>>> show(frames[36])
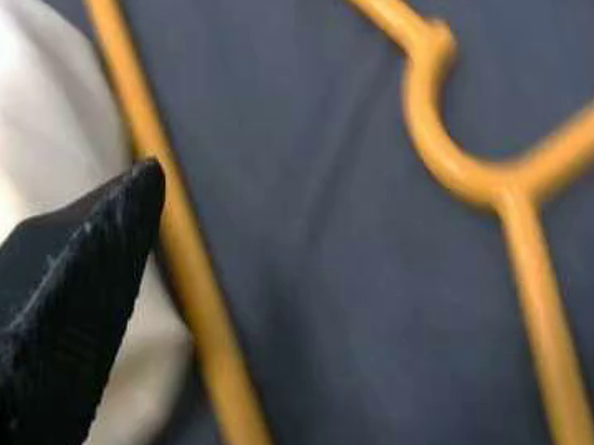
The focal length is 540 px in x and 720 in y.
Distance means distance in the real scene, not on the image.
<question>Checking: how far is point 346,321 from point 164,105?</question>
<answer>9.0 centimetres</answer>
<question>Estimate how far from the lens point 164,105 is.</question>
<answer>19.9 centimetres</answer>
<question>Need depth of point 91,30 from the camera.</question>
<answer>21.3 centimetres</answer>
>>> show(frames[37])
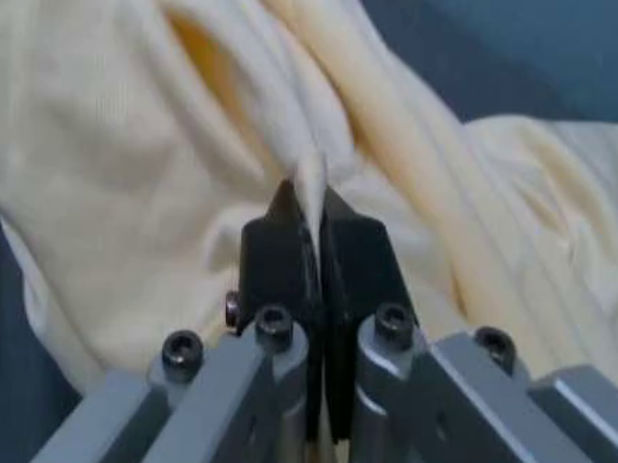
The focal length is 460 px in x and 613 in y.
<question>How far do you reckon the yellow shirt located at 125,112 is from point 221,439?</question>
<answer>10.2 centimetres</answer>
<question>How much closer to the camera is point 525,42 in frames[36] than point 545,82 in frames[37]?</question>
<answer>24.0 centimetres</answer>
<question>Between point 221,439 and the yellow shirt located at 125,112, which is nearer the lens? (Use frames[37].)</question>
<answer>Point 221,439</answer>
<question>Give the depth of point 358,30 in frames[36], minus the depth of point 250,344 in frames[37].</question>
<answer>11.7 centimetres</answer>
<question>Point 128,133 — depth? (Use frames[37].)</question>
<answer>14.1 centimetres</answer>
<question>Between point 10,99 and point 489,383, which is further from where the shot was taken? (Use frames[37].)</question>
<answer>Point 10,99</answer>
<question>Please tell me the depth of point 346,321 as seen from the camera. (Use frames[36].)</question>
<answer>16.7 centimetres</answer>
